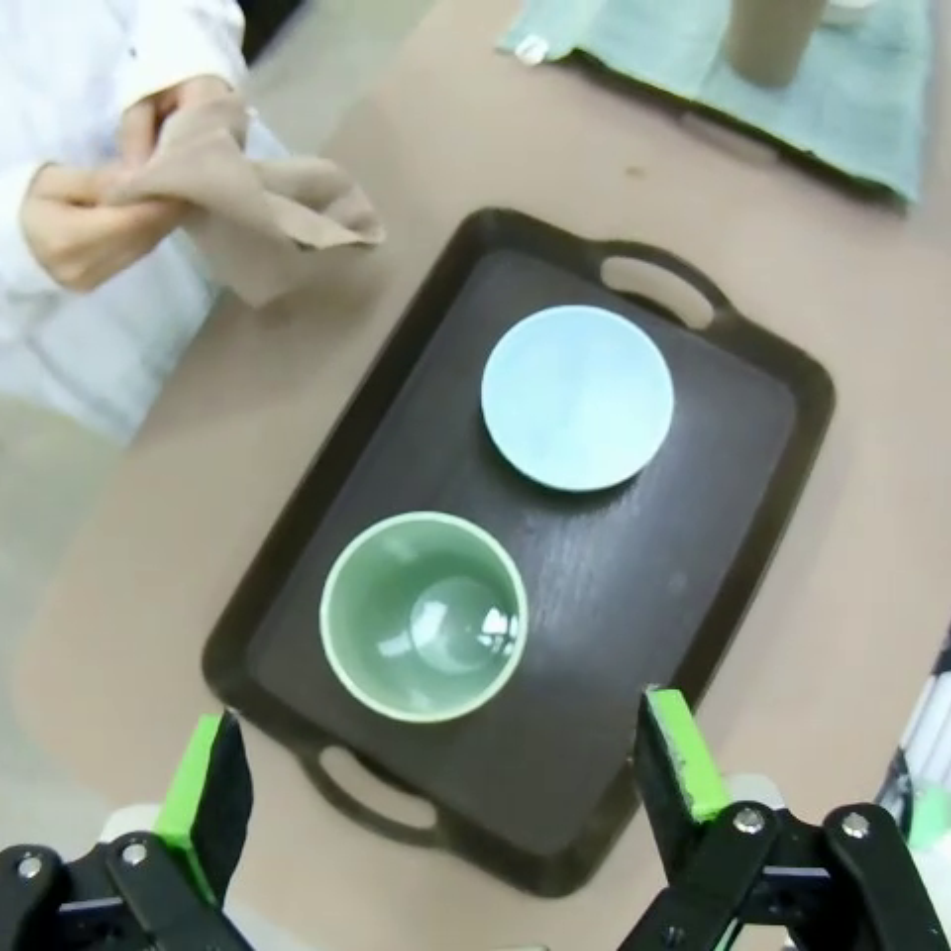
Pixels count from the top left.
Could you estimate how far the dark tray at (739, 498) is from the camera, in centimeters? I'd estimate 43.1 cm.
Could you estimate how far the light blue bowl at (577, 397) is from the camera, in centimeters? I'd estimate 41.0 cm.
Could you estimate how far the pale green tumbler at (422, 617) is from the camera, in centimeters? I'd estimate 44.8 cm.
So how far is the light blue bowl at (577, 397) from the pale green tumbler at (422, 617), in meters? It comes to 0.165 m.
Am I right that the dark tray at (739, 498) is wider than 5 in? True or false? true
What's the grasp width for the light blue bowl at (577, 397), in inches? Something like 4.5 in.
